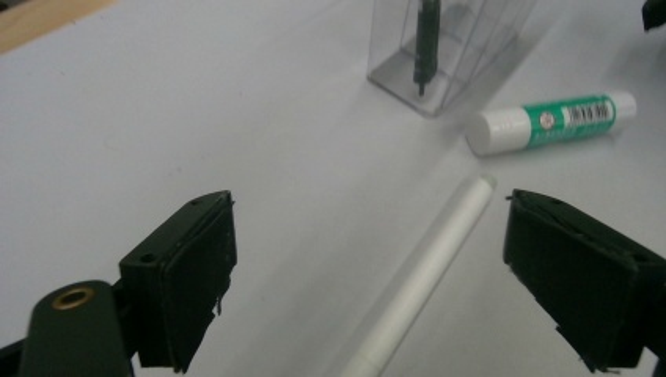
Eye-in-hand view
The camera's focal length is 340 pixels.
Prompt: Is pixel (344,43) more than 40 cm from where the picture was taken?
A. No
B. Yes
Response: A

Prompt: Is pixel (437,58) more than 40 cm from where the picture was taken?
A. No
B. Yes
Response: A

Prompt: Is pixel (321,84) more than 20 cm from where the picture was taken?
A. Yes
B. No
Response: A

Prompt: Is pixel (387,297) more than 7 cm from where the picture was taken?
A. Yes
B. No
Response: A

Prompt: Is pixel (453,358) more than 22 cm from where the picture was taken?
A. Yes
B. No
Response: B

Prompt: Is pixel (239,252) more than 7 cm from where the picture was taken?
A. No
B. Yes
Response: B

